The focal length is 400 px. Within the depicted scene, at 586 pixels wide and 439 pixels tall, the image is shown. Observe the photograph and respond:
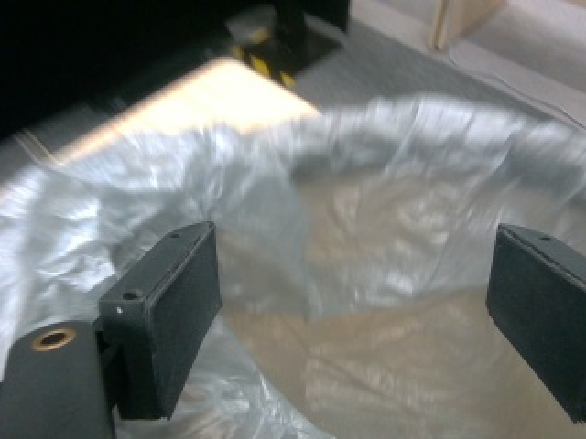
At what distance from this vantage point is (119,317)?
0.066 m

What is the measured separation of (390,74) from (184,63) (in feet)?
2.606

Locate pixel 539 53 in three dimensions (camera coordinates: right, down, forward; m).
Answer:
(1.014, -0.682, 1.568)

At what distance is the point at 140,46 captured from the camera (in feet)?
4.472

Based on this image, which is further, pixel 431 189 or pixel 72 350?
pixel 431 189

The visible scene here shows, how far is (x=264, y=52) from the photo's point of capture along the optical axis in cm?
163.5

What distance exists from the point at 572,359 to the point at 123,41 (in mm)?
1498

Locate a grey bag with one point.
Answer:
(231, 183)

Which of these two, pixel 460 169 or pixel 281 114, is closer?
pixel 460 169

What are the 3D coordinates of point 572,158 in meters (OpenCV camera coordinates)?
(0.074, -0.016, 0.101)

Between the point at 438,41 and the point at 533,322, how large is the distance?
177.5 cm

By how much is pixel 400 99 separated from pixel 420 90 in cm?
9.6

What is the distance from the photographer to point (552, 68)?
1.516 m

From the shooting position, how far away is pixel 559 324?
0.072m

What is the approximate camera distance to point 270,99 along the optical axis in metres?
0.516

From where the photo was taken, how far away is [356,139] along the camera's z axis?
0.373 ft

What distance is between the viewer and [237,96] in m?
0.523

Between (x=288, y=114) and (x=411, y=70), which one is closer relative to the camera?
(x=288, y=114)
